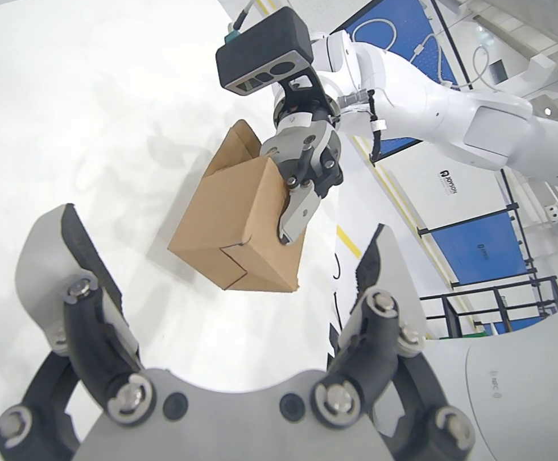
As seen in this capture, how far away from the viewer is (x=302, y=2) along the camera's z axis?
244.4cm

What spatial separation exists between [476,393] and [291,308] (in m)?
0.302

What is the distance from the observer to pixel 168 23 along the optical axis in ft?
1.198

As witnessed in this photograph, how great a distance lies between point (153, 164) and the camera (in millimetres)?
284

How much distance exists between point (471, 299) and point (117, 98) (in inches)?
152.07

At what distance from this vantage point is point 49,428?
5.9cm

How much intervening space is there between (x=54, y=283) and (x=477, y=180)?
12.965ft

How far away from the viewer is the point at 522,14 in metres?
4.432

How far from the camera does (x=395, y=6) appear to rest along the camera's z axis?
7.477 feet

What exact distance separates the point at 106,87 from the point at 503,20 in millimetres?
6877

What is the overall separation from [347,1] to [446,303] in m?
2.690

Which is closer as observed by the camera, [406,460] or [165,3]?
[406,460]

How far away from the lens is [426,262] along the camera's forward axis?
3768mm

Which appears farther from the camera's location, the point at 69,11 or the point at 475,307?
the point at 475,307

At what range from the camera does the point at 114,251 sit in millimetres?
223

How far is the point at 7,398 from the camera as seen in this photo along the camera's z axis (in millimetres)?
141

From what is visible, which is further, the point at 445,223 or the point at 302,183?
the point at 445,223

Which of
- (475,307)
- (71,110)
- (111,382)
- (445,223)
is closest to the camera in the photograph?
(111,382)

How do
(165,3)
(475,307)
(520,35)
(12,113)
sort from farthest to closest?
(520,35)
(475,307)
(165,3)
(12,113)

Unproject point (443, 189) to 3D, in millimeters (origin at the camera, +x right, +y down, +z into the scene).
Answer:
(1932, -490, 3443)

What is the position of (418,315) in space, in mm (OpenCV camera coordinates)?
(44, 27, 93)

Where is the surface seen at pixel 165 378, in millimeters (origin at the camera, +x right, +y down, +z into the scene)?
(-25, 33, 59)

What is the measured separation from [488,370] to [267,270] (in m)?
0.440
